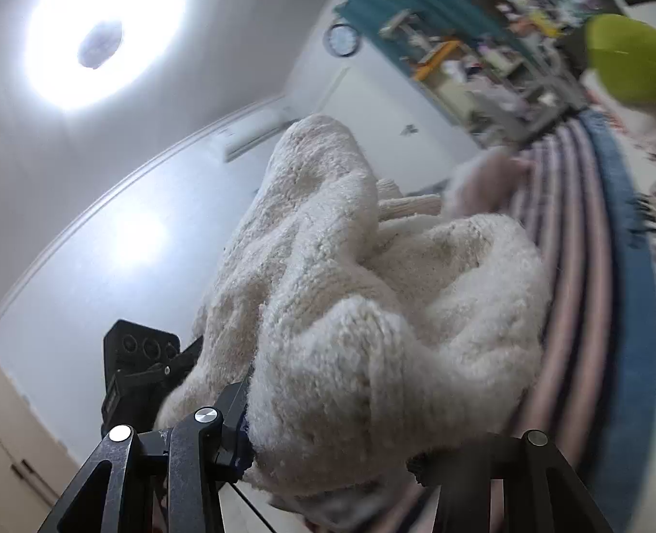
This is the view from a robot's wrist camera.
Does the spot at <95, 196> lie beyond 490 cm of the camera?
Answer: No.
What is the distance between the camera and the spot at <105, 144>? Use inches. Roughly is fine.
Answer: About 73 in.
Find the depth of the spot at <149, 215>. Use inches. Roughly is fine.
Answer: The camera is 95 in from the spot at <149, 215>.
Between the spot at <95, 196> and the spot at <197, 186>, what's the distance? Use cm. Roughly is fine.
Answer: roughly 111 cm
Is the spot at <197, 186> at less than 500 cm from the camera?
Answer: Yes.
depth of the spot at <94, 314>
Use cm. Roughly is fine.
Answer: The spot at <94, 314> sits about 191 cm away.
